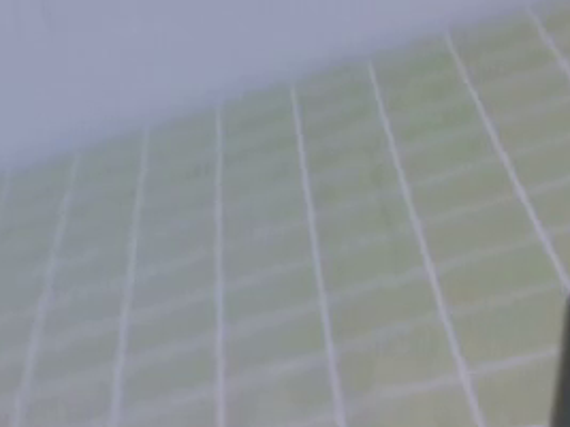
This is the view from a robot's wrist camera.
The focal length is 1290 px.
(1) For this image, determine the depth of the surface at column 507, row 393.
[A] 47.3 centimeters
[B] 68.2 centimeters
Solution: A
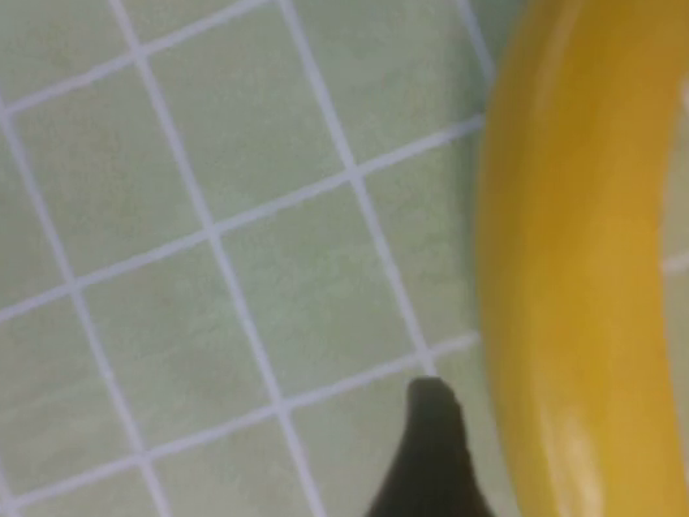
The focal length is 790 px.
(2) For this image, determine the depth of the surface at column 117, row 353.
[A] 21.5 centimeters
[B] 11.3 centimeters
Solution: A
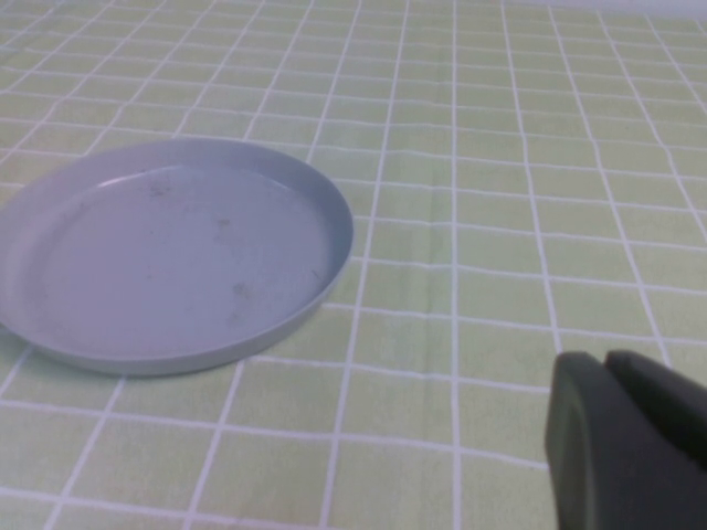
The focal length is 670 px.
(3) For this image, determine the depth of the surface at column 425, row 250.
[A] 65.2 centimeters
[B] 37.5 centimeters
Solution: B
